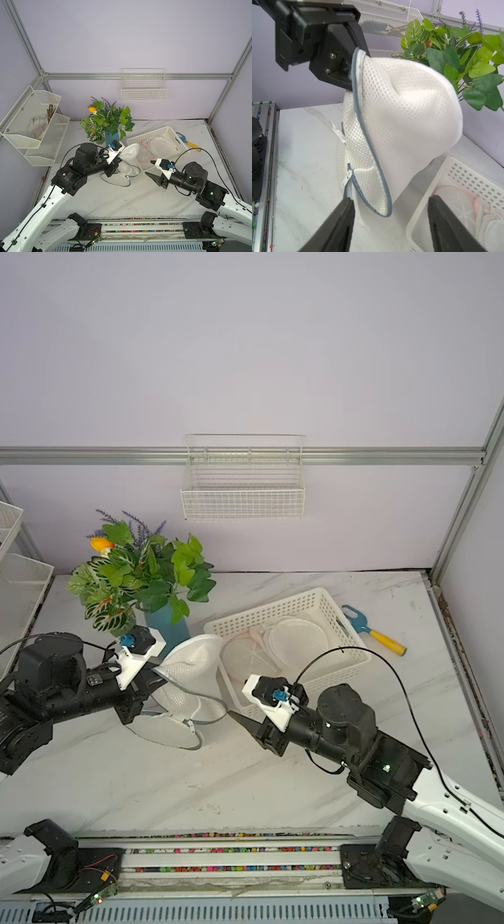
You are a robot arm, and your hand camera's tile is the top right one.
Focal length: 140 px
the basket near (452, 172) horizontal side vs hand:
right
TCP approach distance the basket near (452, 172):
0.26 metres
